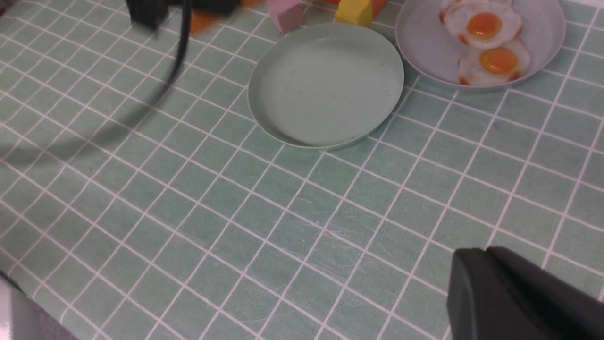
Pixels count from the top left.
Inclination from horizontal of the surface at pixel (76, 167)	0°
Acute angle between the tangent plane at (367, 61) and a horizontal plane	5°
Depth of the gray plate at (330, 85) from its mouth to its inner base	0.014 m
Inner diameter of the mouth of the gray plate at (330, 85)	0.172 m
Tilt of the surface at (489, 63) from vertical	84°
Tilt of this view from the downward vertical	32°
